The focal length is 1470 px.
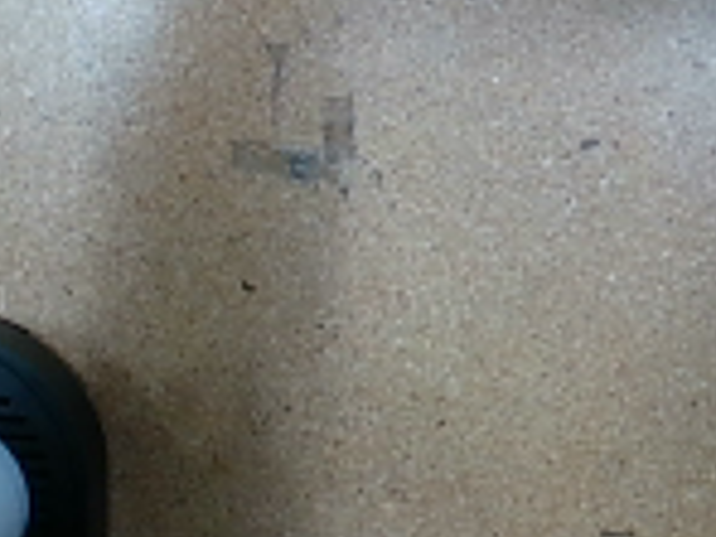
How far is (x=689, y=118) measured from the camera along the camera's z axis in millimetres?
521

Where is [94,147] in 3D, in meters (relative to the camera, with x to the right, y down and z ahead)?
(-0.093, -0.042, 0.542)

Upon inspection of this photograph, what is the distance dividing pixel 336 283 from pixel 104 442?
0.347 feet

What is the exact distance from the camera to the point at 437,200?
1.750 ft

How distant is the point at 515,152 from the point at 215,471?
16.3cm

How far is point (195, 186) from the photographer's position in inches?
21.30

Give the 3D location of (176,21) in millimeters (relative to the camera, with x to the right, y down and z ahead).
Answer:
(-63, -85, 533)

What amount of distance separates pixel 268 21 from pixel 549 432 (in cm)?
17.8

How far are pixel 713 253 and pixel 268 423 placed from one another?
0.17 metres

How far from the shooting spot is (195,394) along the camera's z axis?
552 millimetres

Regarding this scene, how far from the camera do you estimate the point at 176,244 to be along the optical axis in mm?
545

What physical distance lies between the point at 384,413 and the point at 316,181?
0.09 m

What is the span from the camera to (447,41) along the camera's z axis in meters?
0.53

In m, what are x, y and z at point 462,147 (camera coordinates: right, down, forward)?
(0.037, -0.043, 0.530)

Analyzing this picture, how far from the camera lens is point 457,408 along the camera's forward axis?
54.3 centimetres

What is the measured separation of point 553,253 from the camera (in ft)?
1.75

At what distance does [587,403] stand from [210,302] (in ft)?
0.47

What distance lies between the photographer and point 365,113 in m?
0.53
